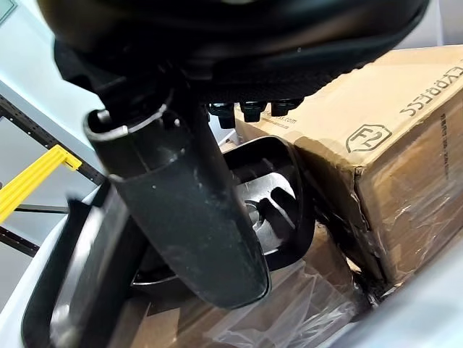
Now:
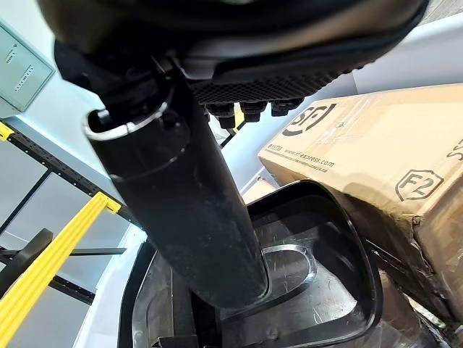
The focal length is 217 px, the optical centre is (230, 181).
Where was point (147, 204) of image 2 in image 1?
on the gripper
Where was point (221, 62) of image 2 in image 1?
on the gripper
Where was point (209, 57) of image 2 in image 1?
on the gripper
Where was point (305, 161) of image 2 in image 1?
[271, 119]
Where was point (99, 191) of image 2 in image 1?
[57, 144]
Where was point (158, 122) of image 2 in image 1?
on the gripper
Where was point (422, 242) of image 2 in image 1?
[362, 195]
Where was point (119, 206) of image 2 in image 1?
[80, 162]
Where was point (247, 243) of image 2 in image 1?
on the gripper
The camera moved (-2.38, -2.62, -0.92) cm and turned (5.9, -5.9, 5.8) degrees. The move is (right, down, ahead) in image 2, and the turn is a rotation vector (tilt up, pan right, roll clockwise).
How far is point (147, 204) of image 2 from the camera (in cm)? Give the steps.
Match in image 1: it moves with the camera, so can't triangulate
Estimated depth: about 5.9 cm
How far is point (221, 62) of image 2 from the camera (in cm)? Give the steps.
Match in image 1: it moves with the camera, so can't triangulate
Estimated depth: about 5.1 cm
